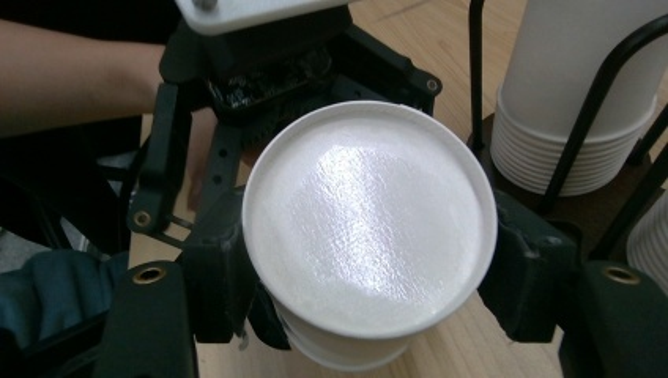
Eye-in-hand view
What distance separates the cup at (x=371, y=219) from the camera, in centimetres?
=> around 7.8 centimetres
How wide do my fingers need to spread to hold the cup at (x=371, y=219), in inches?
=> around 2.2 inches
